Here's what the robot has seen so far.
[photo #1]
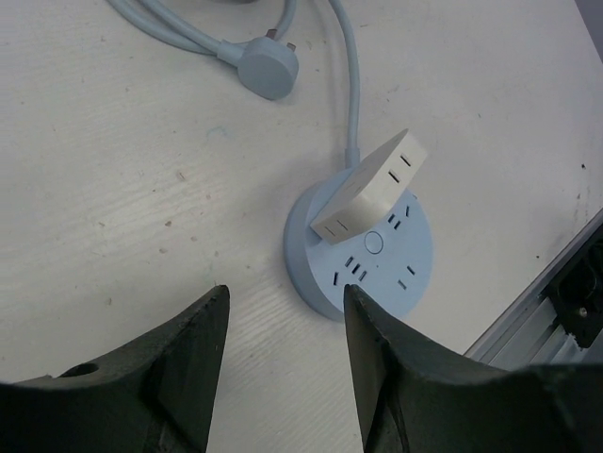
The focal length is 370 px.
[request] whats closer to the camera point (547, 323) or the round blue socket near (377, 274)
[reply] the round blue socket near (377, 274)
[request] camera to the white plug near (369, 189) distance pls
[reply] 16.5 centimeters
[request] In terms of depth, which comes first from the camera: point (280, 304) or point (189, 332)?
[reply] point (189, 332)
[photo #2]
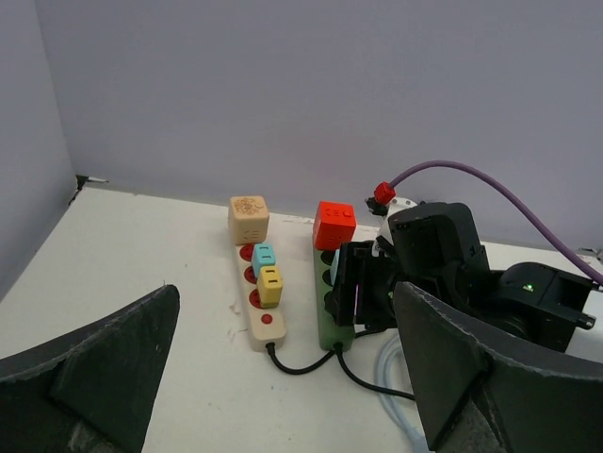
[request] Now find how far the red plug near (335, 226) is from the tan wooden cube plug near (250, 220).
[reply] 13.4 centimeters
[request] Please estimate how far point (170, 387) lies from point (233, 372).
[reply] 7.6 centimeters
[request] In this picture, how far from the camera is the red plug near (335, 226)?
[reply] 58.7 centimeters
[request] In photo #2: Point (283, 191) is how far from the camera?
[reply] 72.3 centimeters
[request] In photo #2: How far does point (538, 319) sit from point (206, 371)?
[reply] 37.1 centimeters
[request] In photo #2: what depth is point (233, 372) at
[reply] 46.3 centimeters
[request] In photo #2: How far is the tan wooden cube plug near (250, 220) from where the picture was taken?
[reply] 56.1 centimeters
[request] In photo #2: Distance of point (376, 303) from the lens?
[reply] 40.5 centimeters
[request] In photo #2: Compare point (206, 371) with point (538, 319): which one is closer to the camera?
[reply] point (538, 319)
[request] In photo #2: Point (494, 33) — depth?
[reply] 53.6 centimeters
